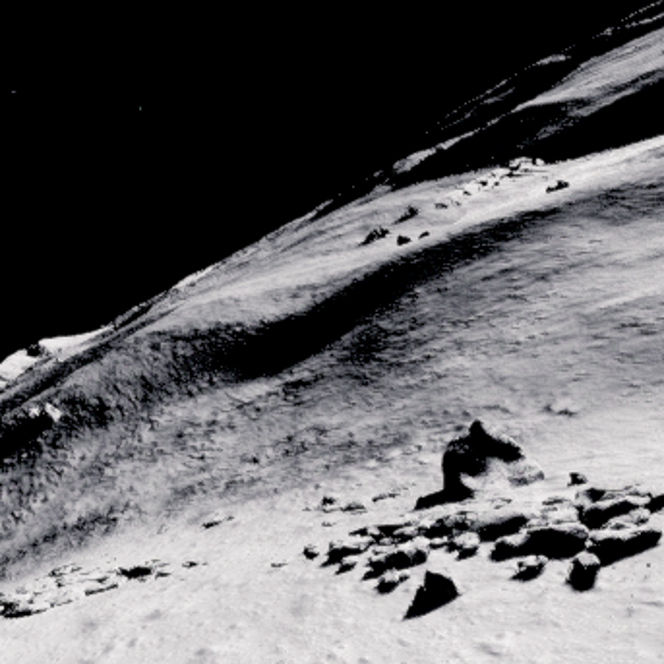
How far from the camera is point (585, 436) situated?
1046 inches

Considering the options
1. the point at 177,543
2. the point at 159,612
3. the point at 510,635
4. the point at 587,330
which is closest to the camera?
the point at 510,635

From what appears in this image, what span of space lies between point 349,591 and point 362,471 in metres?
20.0

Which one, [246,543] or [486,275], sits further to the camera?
[486,275]

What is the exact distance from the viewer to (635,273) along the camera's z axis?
45393mm

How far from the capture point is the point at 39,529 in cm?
6110

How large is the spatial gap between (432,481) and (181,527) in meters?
19.5

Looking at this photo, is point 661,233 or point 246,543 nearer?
point 246,543

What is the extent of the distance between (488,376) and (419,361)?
39.4 feet

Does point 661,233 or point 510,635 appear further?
point 661,233

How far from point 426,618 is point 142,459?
195 feet

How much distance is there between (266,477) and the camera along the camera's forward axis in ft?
148

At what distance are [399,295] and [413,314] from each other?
33.1 ft

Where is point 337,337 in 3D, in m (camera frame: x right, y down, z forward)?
(0.34, 0.17, 74.83)

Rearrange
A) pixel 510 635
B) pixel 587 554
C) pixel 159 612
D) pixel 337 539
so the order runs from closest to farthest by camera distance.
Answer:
pixel 510 635 → pixel 587 554 → pixel 159 612 → pixel 337 539

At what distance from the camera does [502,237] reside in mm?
72454

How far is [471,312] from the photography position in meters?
54.8

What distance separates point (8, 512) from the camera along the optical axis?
6953 centimetres

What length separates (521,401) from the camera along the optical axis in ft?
109

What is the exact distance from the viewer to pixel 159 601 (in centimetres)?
1848

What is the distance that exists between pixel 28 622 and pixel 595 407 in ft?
75.5

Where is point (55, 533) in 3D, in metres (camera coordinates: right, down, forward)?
(-25.13, 17.59, 57.74)

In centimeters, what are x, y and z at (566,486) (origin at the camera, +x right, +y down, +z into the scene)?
(698, 445, 2090)
